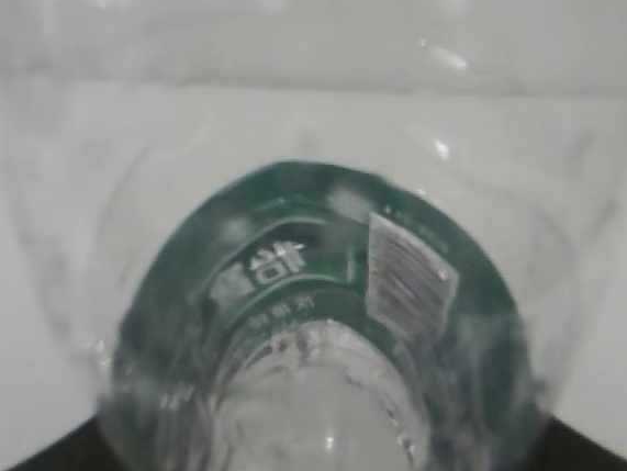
Input: Hey, which is nearer the camera, the spot at (527, 17) or the spot at (8, 374)? Answer in a sentence.
Output: From the camera's viewpoint, the closer of the spot at (527, 17) and the spot at (8, 374) is the spot at (8, 374).
Input: What is the depth value of the spot at (370, 96)? Answer in a sentence.
Output: The spot at (370, 96) sits 42.9 cm from the camera.
Input: For this image, determine the depth of the spot at (67, 374). Answer in a sentence.
Output: The spot at (67, 374) appears at a camera distance of 24.8 cm.
Input: is the spot at (361, 87) nearer to camera compared to the spot at (7, 194)
(yes/no)
Output: no
Input: In three-dimensional space, how far apart are the spot at (361, 87) and the spot at (527, 17)? Answer in a sentence.
Output: Taking depth into account, the spot at (361, 87) and the spot at (527, 17) are 13.2 cm apart.
Input: Tell me how far it is between the spot at (370, 96) and the spot at (8, 374). Answer in a sentence.
Output: The vector from the spot at (370, 96) to the spot at (8, 374) has a length of 31.1 cm.
Input: I'd like the distance from the camera to the spot at (477, 78). Answer in a sentence.
Output: The image puts the spot at (477, 78) at a depth of 42.7 cm.
Input: Roughly how far is the spot at (7, 194) from the spot at (477, 78) in the actual scene? Answer in a sentence.
Output: The distance of the spot at (7, 194) from the spot at (477, 78) is about 35.1 cm.
